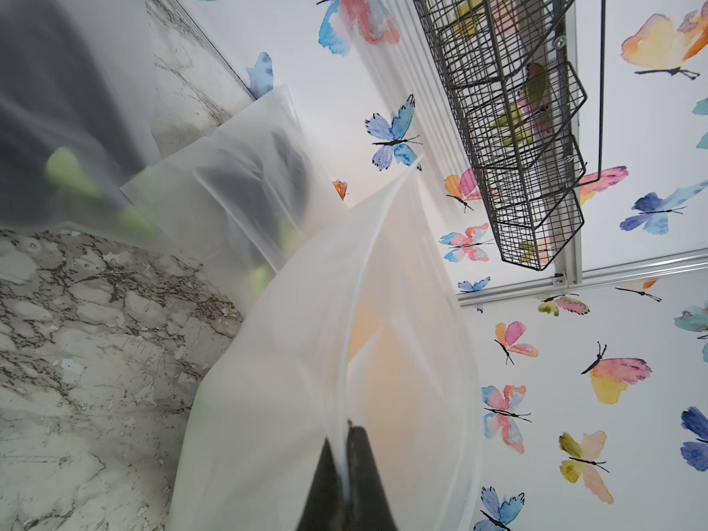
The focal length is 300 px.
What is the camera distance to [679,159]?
511mm

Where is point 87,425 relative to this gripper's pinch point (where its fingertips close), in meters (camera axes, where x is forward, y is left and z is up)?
(0.121, 0.200, -0.062)

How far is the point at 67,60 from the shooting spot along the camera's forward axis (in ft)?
0.733

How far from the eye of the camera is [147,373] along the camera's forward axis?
0.257m

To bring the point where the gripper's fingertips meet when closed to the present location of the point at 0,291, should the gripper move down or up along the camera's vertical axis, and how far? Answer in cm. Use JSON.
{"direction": "up", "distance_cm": 3.6}

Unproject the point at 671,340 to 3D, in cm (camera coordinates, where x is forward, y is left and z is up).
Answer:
(67.3, -68.0, -15.1)

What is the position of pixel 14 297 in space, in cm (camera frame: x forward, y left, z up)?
(19.6, 23.9, -2.1)

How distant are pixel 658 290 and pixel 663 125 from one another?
437 mm

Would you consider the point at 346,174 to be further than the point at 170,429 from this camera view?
Yes

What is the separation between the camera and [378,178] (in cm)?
60.3

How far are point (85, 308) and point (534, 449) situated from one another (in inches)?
34.10

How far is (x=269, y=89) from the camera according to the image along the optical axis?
0.471m

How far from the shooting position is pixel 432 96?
0.473m

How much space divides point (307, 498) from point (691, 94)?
2.142ft

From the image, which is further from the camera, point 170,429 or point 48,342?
point 170,429

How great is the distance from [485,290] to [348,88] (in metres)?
0.666

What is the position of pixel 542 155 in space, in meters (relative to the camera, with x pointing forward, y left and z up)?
(0.478, -0.289, 0.159)

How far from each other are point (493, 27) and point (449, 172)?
24.6cm

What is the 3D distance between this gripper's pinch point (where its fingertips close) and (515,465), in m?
0.810

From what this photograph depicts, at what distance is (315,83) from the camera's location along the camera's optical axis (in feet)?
1.520

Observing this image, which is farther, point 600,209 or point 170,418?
point 600,209

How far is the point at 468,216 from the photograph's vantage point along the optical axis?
67.1 cm

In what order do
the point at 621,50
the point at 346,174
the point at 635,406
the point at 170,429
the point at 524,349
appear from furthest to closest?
the point at 524,349, the point at 635,406, the point at 346,174, the point at 621,50, the point at 170,429

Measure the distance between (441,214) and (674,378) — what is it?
0.567m

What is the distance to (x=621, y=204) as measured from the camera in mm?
589

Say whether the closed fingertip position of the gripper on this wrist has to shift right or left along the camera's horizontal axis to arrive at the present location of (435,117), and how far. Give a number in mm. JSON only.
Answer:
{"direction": "right", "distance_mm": 137}

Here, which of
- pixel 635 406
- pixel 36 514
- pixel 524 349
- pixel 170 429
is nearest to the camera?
pixel 36 514
